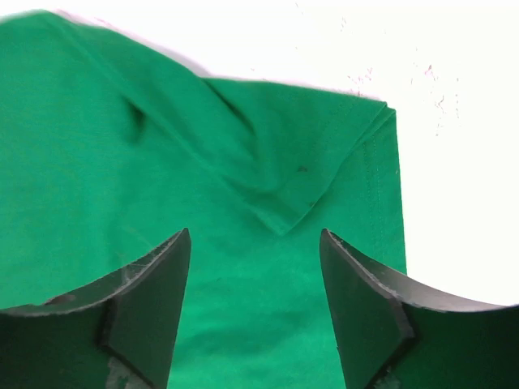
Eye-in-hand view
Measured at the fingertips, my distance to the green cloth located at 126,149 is 11.4 cm.
